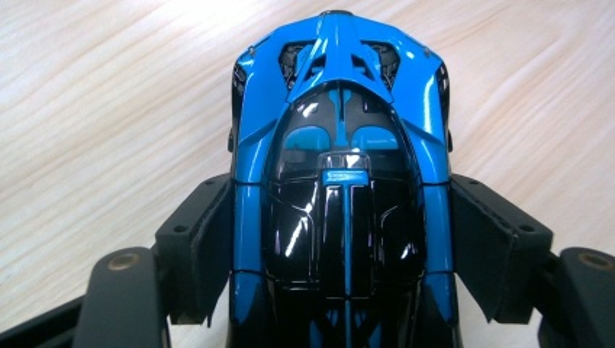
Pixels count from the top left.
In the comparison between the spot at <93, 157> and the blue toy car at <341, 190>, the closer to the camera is the blue toy car at <341, 190>.
